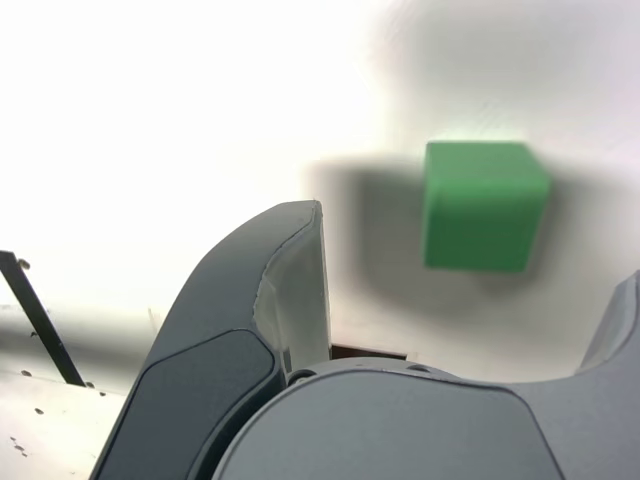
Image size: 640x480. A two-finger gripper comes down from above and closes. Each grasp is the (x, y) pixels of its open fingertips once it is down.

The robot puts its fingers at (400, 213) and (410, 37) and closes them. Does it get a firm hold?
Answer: No

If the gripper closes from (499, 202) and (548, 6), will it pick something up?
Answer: No

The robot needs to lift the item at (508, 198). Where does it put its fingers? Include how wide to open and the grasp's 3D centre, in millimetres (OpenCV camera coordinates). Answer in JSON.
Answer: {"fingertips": [[395, 199], [544, 211]], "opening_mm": 63, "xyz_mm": [66, -16, 171]}

